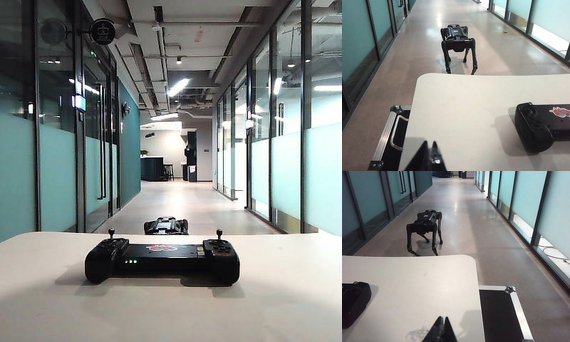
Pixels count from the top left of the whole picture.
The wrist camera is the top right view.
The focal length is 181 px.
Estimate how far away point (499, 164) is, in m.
0.324
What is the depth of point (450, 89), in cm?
53.2
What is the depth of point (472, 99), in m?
0.491
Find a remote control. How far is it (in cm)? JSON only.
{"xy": [539, 125], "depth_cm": 35.7}
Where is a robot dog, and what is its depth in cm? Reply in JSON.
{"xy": [457, 39], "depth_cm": 176.1}
